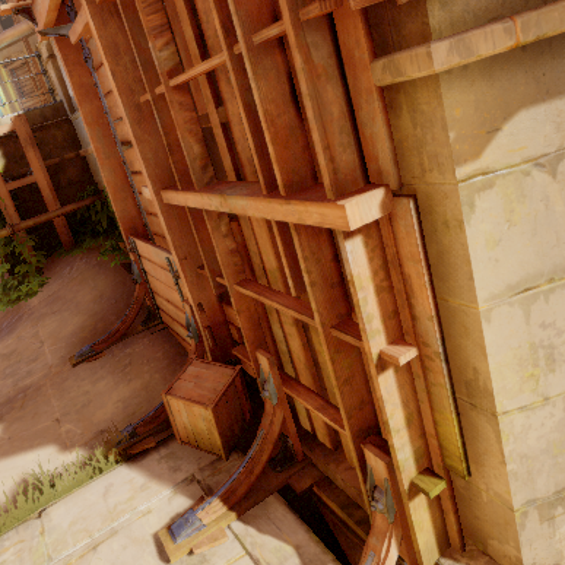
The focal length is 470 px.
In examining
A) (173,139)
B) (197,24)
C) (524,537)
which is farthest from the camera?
(173,139)

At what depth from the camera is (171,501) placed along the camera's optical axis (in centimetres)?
429

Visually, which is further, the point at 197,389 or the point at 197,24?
the point at 197,389

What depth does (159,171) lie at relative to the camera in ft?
14.1

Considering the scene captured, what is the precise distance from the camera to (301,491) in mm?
4132

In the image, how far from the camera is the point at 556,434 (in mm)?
2765

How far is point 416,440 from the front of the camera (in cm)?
299

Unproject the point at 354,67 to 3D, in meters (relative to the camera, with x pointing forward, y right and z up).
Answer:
(2.15, 0.32, 1.00)

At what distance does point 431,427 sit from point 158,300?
424 cm

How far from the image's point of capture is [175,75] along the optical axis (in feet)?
11.2

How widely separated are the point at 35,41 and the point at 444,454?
23642 mm

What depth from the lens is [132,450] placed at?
4.71m

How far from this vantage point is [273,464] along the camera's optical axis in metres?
4.37

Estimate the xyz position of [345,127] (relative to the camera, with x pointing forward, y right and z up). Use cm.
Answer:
(226, 29, 76)

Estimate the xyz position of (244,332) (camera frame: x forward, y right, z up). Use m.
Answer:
(4.23, -0.37, -0.43)

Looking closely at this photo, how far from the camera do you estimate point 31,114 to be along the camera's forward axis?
318 inches

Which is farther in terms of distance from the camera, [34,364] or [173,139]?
[34,364]

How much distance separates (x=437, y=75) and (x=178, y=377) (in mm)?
3551

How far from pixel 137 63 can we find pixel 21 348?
520 cm

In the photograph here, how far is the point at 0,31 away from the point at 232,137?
2358 centimetres

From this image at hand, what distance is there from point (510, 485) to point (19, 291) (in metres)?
8.06

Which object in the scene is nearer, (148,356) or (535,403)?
(535,403)

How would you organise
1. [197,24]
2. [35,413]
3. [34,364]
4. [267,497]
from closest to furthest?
[197,24], [267,497], [35,413], [34,364]
